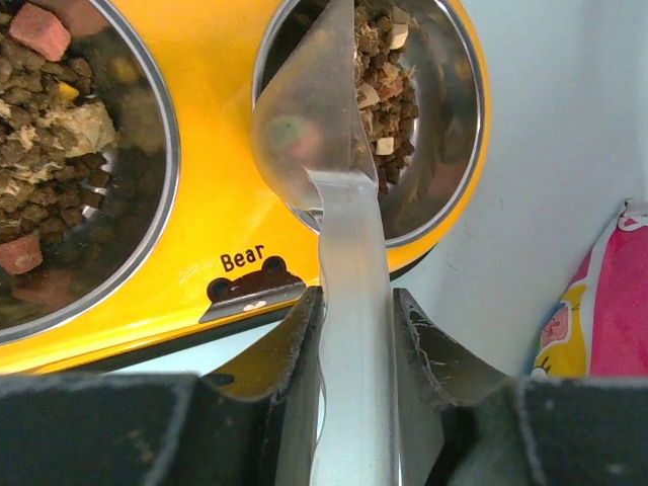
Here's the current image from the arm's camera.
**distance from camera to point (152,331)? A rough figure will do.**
19 cm.

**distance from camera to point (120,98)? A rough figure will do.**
18 cm.

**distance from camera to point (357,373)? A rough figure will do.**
12 cm.

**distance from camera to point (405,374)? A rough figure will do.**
10 cm.

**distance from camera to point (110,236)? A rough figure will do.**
19 cm.

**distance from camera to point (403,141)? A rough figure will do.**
27 cm.

